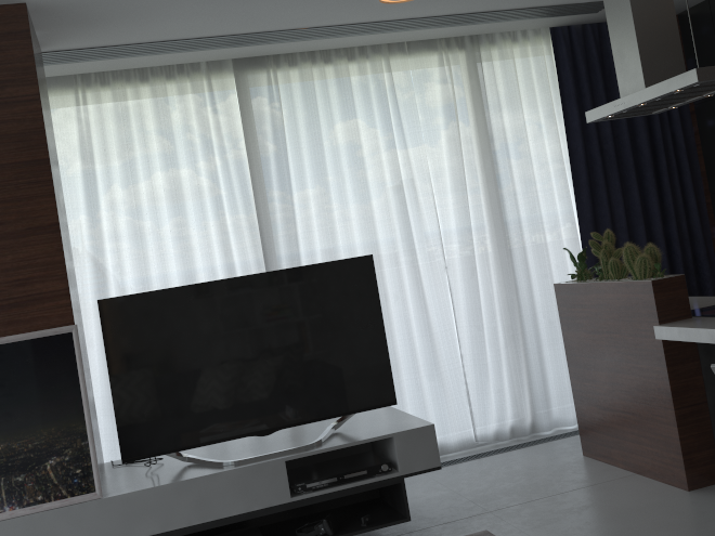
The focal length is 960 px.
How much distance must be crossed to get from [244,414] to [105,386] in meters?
1.49

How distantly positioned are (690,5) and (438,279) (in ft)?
8.03

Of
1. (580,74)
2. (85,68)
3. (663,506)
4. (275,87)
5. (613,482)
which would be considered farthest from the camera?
(580,74)

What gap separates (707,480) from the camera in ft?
14.2

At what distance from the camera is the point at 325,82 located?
576 centimetres

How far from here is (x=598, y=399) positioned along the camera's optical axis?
5016mm

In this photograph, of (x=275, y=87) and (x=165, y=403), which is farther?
(x=275, y=87)

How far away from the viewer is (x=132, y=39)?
481 centimetres

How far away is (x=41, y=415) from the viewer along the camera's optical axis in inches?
155

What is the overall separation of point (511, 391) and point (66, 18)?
343 centimetres

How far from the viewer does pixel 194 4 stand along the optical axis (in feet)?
14.3

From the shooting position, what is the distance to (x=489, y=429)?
5952 millimetres

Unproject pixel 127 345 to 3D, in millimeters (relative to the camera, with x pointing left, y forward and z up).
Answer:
(982, 4178, -330)

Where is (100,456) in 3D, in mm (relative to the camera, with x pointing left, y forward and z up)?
(1161, 4458, -849)

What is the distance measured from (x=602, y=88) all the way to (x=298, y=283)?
2.85 meters

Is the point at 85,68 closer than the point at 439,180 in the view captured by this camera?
Yes

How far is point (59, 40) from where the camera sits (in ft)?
15.2

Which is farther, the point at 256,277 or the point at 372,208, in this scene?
the point at 372,208

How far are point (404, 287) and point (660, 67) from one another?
2041 mm

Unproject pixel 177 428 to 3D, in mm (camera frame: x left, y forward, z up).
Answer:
(774, 4219, -687)

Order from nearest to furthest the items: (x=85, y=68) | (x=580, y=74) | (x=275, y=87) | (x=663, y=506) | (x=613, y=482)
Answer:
(x=663, y=506), (x=613, y=482), (x=85, y=68), (x=275, y=87), (x=580, y=74)

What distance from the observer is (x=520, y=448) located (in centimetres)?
576

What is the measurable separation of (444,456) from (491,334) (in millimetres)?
801
